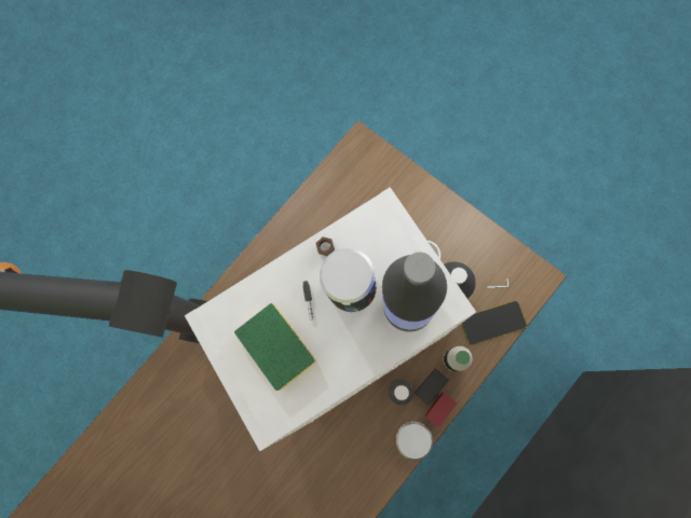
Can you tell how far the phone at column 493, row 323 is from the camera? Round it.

I'd estimate 137 cm.

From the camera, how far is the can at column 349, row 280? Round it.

74 cm.

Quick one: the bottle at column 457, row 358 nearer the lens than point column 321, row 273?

No.

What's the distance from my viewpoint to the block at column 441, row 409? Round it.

Estimated at 130 cm.

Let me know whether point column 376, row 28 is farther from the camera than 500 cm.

No.

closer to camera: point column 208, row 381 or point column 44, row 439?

Point column 208, row 381 is closest.

